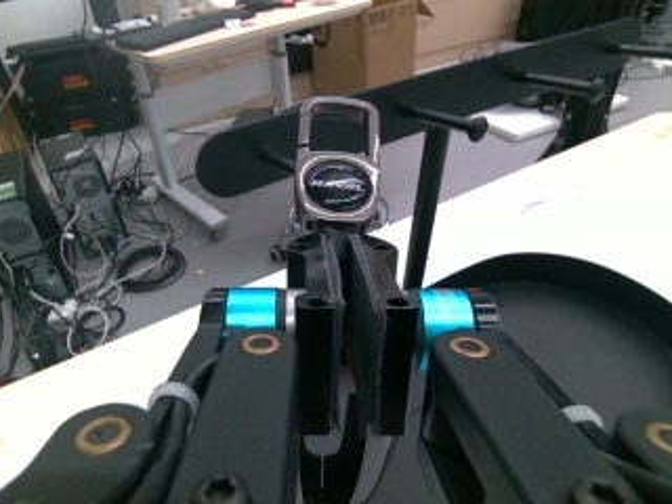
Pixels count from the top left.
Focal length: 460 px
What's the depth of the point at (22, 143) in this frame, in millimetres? 2094
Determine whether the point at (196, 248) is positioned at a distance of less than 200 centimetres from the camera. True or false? true
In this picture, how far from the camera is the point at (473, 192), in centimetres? 53.0
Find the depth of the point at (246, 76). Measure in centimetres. 177.3
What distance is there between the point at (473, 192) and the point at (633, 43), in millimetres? 282
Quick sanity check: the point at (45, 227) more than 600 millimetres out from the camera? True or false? true
